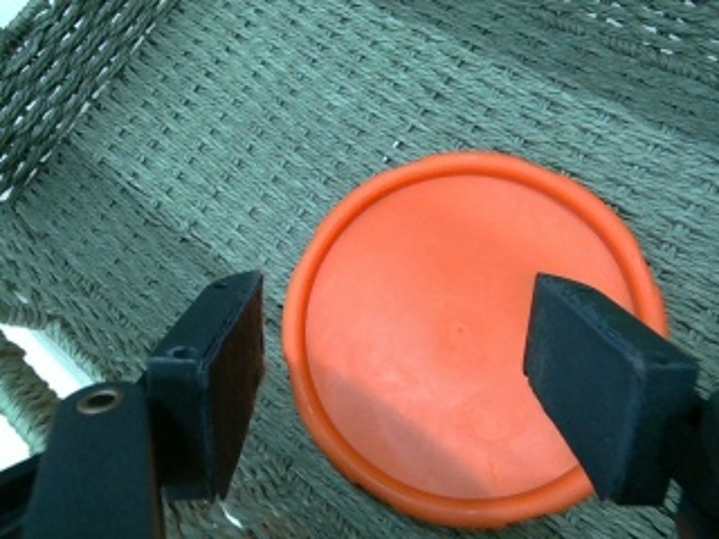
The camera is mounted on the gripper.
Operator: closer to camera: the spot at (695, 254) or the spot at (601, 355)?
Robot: spot at (601, 355)
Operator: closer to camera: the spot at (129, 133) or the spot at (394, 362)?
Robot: spot at (394, 362)
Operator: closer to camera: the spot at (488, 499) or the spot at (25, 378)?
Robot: spot at (25, 378)
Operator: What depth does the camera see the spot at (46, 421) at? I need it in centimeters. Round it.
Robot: 13
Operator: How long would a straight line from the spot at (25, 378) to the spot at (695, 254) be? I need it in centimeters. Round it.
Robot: 25
